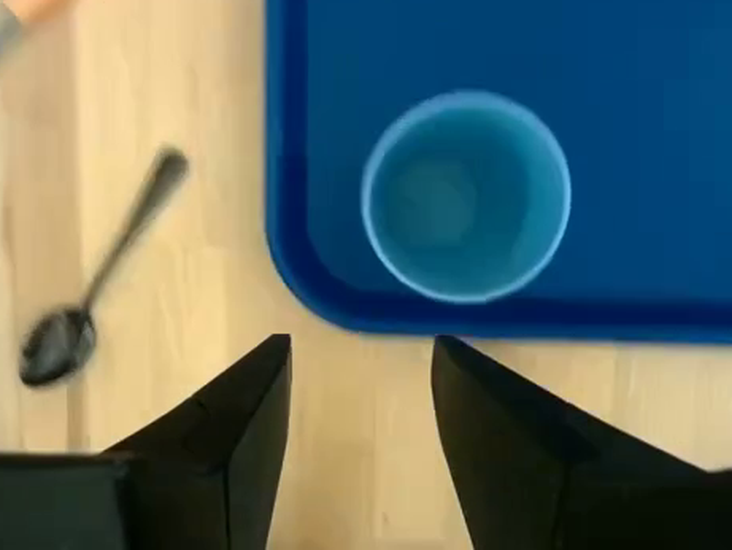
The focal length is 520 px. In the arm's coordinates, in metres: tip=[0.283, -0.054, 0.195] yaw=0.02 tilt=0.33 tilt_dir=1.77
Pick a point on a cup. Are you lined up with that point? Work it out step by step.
Cup: at (464, 186)
Going straight down, the gripper lands at: (351, 294)
Error right in the image ≈ 0.067 m
Error up in the image ≈ 0.064 m
Image right, in the arm's axes = (cos(yaw), sin(yaw)) = (cos(0.02), sin(0.02)) = (1.000, 0.020)
Image up, in the arm's axes = (-sin(yaw), cos(yaw)) = (-0.020, 1.000)
Move = error right * image right + error up * image up = 0.067 * (1.000, 0.020) + 0.064 * (-0.020, 1.000) = (0.066, 0.065) m
Goal = tip + move = (0.283, -0.054) + (0.066, 0.065) = (0.349, 0.011) m
Length of the move = sqrt(0.066^2 + 0.065^2) = 0.093 m
Lined up (within 0.02 m)? 0.093 >= 0.02, so no
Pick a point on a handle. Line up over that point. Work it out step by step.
Handle: at (172, 162)
Going straight down, the gripper lands at: (351, 294)
Error right in the image ≈ -0.108 m
Error up in the image ≈ 0.080 m
Image right, in the arm's axes = (cos(yaw), sin(yaw)) = (cos(0.02), sin(0.02)) = (1.000, 0.020)
Image up, in the arm's axes = (-sin(yaw), cos(yaw)) = (-0.020, 1.000)
Move = error right * image right + error up * image up = -0.108 * (1.000, 0.020) + 0.080 * (-0.020, 1.000) = (-0.110, 0.078) m
Goal = tip + move = (0.283, -0.054) + (-0.110, 0.078) = (0.173, 0.024) m
Length of the move = sqrt((-0.110)^2 + 0.078^2) = 0.135 m
Already lined up (within 0.02 m)? 0.135 >= 0.02, so no
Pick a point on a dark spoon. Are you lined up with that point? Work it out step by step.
Dark spoon: at (59, 345)
Going straight down, the gripper lands at: (351, 294)
Error right in the image ≈ -0.187 m
Error up in the image ≈ -0.033 m
Image right, in the arm's axes = (cos(yaw), sin(yaw)) = (cos(0.02), sin(0.02)) = (1.000, 0.020)
Image up, in the arm's axes = (-sin(yaw), cos(yaw)) = (-0.020, 1.000)
Move = error right * image right + error up * image up = -0.187 * (1.000, 0.020) + (-0.033) * (-0.020, 1.000) = (-0.186, -0.037) m
Goal = tip + move = (0.283, -0.054) + (-0.186, -0.037) = (0.097, -0.091) m
Length of the move = sqrt((-0.186)^2 + (-0.037)^2) = 0.190 m
Lined up (within 0.02 m)? 0.190 >= 0.02, so no
